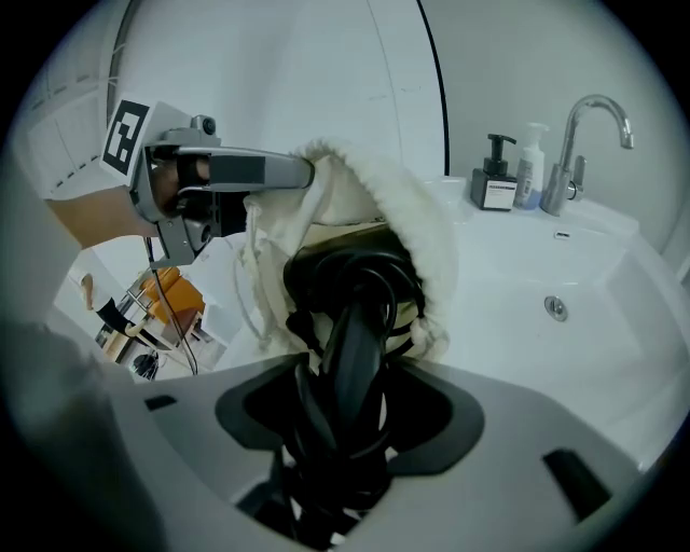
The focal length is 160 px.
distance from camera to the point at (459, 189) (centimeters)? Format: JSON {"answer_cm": 29.5}
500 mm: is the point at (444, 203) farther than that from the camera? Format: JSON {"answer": false}
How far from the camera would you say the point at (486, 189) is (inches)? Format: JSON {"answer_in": 8.5}
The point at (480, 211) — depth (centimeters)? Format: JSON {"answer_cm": 24.8}
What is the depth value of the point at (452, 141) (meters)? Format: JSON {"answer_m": 0.329}
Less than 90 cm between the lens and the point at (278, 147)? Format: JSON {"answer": true}
